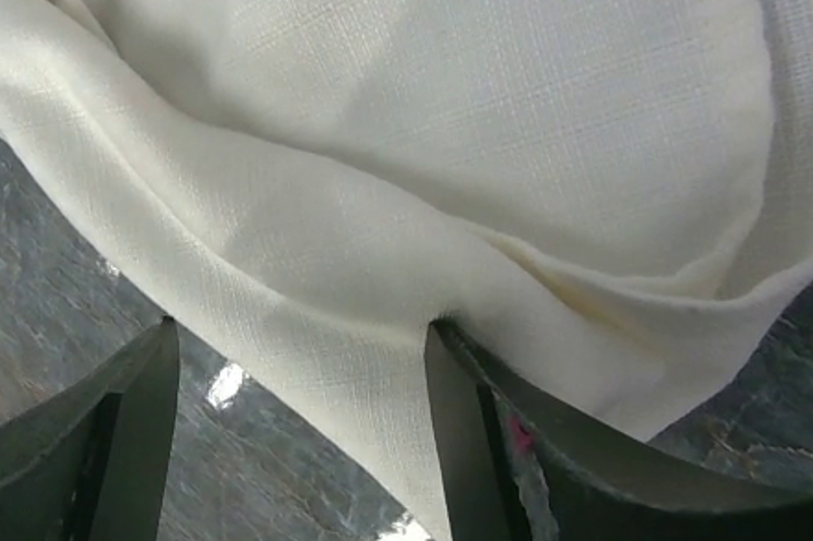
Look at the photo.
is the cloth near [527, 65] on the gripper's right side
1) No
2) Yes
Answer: 2
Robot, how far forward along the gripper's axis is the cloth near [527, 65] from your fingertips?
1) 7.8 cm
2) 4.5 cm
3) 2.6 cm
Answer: 3
